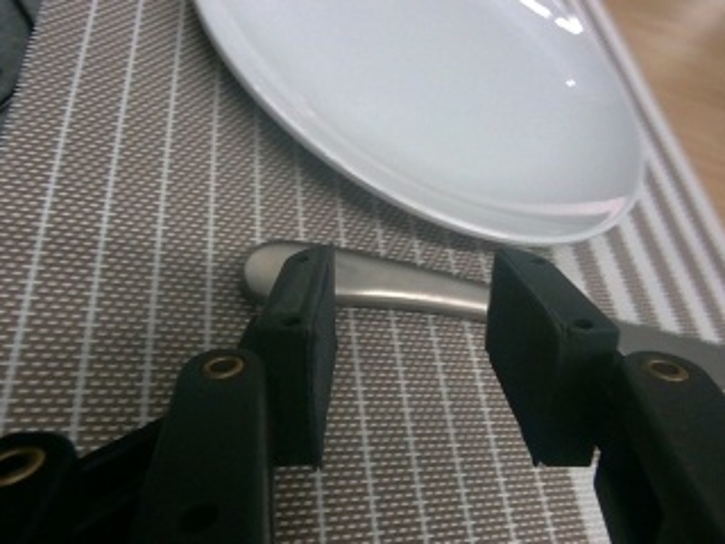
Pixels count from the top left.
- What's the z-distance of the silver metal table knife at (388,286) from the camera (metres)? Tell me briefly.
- Somewhere near 0.143 m.
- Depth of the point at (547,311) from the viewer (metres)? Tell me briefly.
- Estimated at 0.078 m.
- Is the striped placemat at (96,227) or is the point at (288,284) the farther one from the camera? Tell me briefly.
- I think the striped placemat at (96,227).
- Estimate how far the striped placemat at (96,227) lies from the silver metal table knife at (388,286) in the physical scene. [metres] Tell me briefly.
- Close to 0.078 m.
